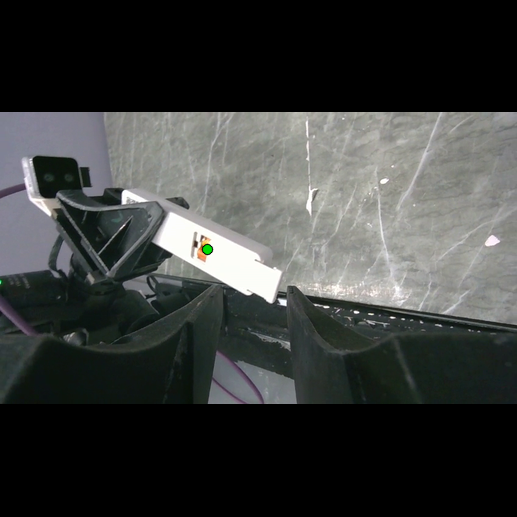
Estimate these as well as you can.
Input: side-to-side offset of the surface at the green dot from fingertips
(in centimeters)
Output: The left/right gap between the gripper fingers and the surface at the green dot measures 4cm left.
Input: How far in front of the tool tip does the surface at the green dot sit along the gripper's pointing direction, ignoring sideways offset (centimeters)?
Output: The remaining forward travel before the fingers are even with the surface at the green dot is 5cm.
